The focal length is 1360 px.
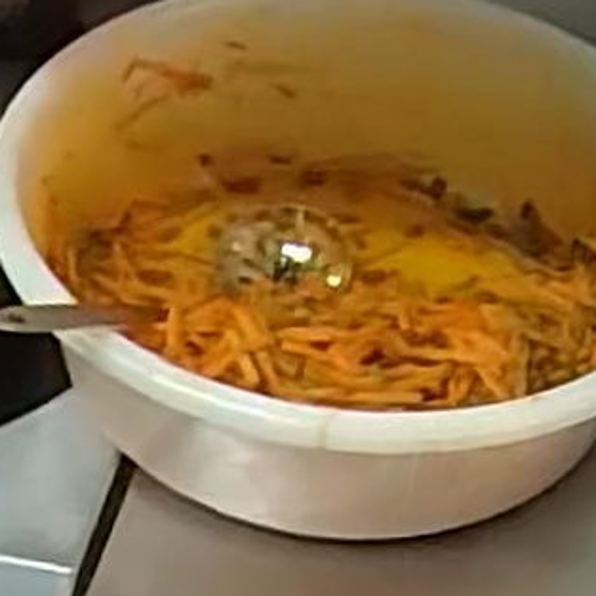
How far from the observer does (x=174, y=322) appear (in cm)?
62.8

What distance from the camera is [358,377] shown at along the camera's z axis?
600mm

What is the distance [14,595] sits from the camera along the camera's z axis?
0.629m

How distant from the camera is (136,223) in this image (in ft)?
2.662

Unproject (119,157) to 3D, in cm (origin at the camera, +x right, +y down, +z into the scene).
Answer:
(-10.4, -8.1, 79.6)

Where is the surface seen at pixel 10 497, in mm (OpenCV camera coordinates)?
(-140, 97, 653)

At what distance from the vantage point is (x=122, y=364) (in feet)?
1.893

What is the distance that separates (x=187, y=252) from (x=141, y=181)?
0.179 feet

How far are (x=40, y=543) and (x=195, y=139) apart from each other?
0.997 ft

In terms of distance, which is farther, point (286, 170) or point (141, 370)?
point (286, 170)

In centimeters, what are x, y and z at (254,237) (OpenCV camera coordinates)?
(-2.4, -3.4, 76.1)

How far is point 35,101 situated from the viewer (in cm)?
70.7

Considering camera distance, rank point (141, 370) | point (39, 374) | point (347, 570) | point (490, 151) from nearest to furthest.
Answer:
point (141, 370), point (347, 570), point (39, 374), point (490, 151)

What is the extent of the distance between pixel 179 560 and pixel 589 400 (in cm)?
22.5

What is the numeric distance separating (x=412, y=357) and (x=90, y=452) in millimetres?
169

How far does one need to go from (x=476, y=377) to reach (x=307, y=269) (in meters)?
0.184

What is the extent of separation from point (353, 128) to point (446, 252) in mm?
99

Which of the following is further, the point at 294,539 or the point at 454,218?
the point at 454,218

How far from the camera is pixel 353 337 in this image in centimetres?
62.0

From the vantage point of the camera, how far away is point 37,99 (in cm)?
70.8

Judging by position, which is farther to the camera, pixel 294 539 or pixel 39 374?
pixel 39 374

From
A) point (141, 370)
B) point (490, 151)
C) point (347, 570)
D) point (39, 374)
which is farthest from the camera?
point (490, 151)

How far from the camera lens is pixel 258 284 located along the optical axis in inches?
30.07
